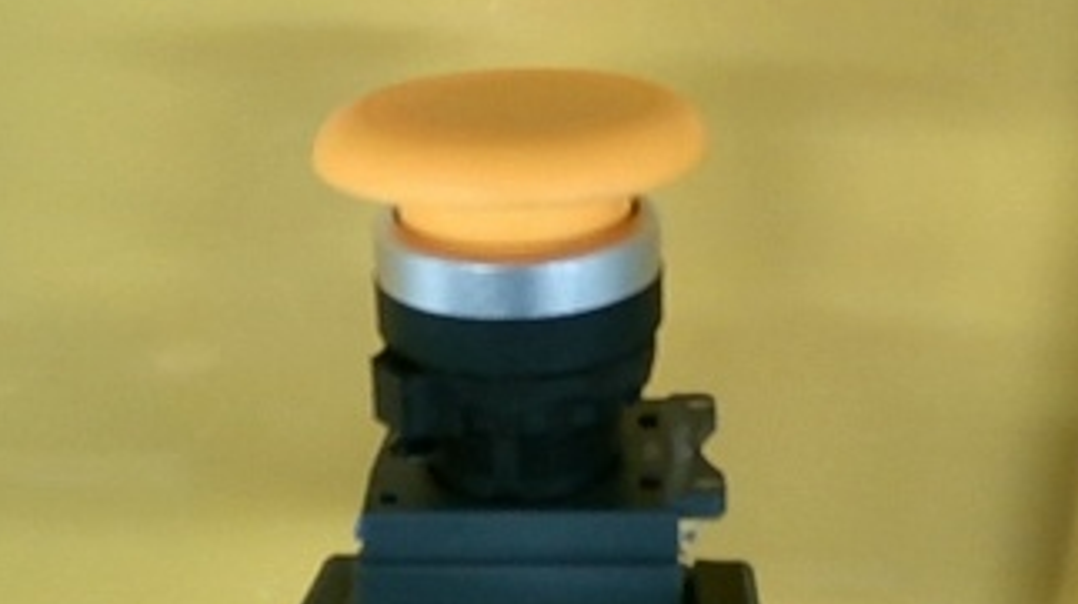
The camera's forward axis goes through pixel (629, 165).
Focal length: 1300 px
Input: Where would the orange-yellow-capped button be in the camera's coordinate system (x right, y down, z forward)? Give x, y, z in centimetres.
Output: (-1.3, 0.0, 12.6)
